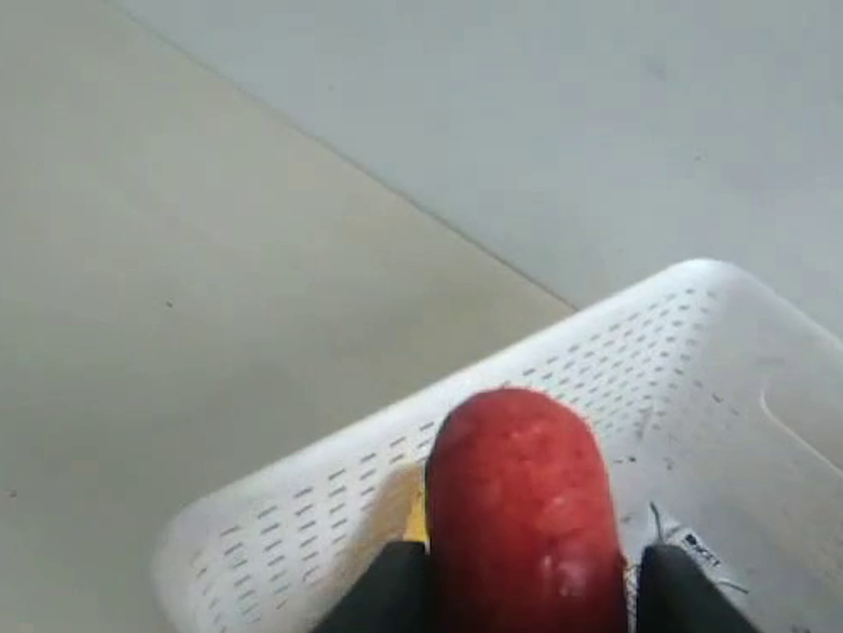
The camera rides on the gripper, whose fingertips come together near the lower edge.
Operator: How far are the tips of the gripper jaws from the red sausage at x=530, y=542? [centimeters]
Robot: 2.4 cm.
